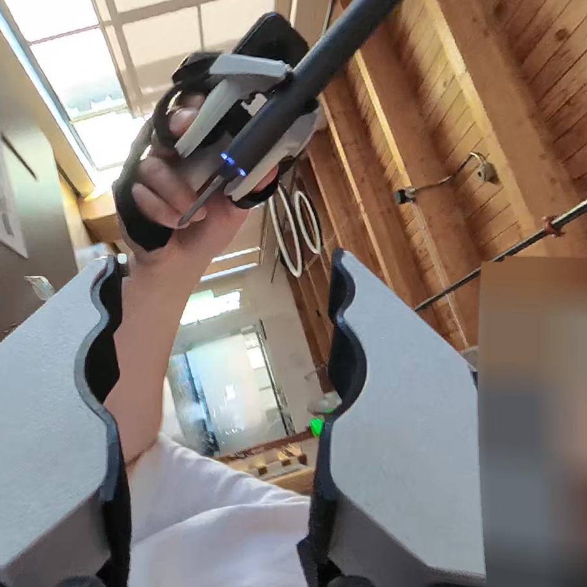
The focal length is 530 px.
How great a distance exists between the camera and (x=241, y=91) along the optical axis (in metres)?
0.28

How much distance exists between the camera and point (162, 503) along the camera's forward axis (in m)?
0.49

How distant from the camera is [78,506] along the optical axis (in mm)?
66

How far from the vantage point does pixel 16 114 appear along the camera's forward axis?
87.8 centimetres

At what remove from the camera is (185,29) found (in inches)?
194.50

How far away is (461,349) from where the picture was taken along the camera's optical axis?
4948mm

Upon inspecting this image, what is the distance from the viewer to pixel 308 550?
0.41 meters

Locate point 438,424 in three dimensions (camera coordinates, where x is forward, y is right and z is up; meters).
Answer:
(0.085, 0.021, -0.020)

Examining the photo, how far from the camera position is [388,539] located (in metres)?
0.07

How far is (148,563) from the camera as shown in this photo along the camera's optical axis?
0.42 meters
